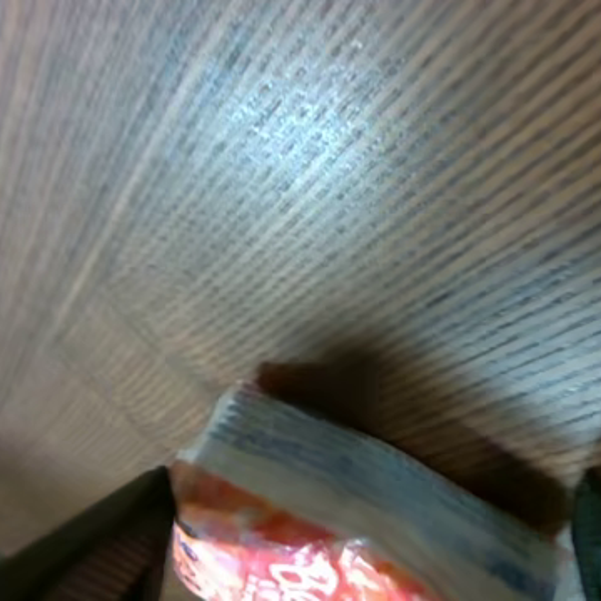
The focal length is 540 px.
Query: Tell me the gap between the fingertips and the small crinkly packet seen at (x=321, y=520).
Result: 1.1cm
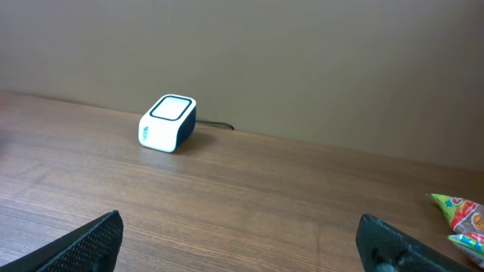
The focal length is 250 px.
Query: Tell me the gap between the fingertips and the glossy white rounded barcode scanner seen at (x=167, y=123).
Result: 43.2cm
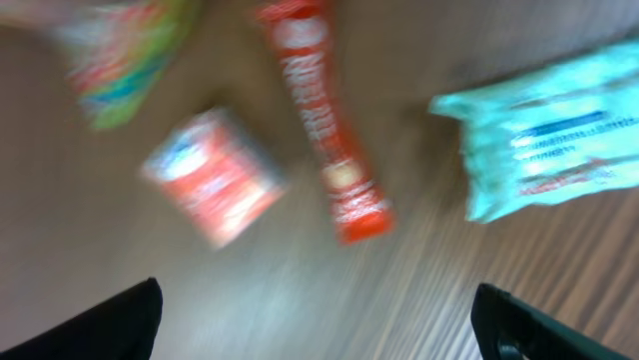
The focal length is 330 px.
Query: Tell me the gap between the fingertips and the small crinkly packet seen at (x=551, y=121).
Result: 17.9cm
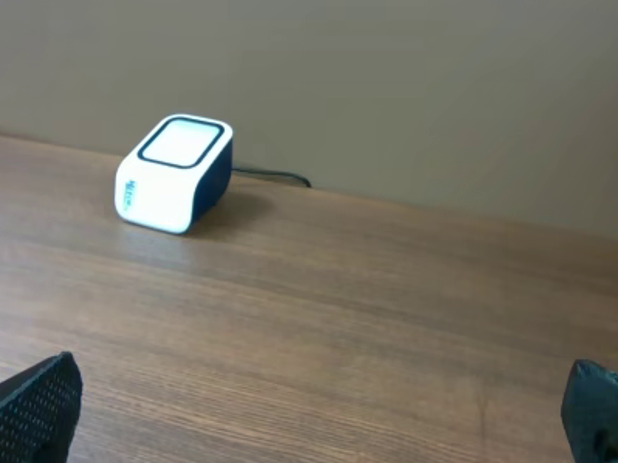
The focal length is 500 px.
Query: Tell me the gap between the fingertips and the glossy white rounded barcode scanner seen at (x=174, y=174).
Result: 43.2cm
